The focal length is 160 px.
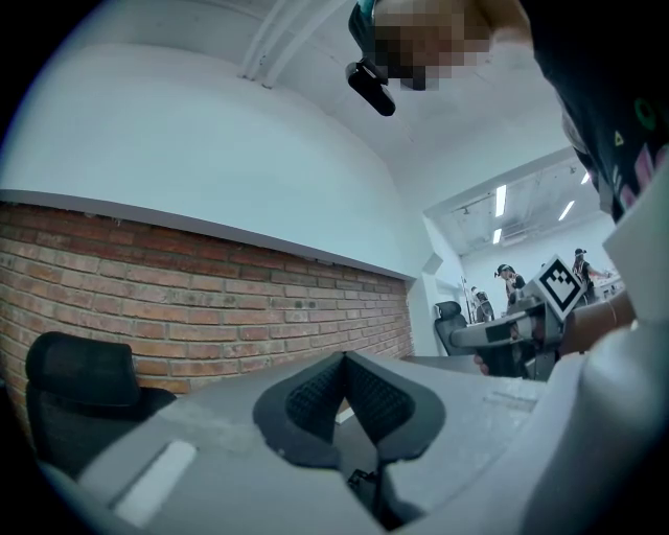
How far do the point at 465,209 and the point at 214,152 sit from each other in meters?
3.934

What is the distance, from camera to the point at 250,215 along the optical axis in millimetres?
477

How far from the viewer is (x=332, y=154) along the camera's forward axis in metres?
0.973

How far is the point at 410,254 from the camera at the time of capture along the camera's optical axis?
134.5 cm

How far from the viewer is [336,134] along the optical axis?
3.759 feet

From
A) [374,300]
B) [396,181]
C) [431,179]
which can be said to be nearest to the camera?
[374,300]

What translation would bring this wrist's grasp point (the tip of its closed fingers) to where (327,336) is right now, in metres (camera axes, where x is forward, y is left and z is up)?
(0.600, 0.049, -0.266)

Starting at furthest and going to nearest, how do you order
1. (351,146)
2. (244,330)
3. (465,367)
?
(351,146), (465,367), (244,330)

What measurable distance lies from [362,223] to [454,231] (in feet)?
12.834

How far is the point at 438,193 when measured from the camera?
135.2cm

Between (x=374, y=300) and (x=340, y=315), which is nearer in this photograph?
(x=340, y=315)

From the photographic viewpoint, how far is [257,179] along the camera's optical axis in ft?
1.728

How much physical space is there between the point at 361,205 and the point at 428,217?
1027 millimetres

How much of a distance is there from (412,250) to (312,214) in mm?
1083

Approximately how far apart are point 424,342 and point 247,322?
4.318 feet

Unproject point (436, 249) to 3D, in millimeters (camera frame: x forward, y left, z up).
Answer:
(1336, -940, 193)

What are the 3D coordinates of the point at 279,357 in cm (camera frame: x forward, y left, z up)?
(54.1, 21.8, -34.0)

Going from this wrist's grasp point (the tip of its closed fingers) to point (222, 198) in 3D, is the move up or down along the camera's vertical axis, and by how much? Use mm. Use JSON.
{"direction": "up", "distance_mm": 286}

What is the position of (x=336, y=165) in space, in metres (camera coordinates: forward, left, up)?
(0.948, 0.003, 0.701)

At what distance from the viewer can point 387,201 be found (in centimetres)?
136.3

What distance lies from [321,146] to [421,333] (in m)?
1.632

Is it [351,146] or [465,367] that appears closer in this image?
[465,367]

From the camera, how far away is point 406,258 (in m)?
1.244

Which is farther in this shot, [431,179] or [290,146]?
[431,179]

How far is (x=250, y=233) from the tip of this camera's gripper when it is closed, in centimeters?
50.1

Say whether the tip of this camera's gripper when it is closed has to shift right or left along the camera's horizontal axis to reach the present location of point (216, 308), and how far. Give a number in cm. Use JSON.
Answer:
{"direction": "left", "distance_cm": 41.3}

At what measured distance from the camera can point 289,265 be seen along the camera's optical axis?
0.684 metres
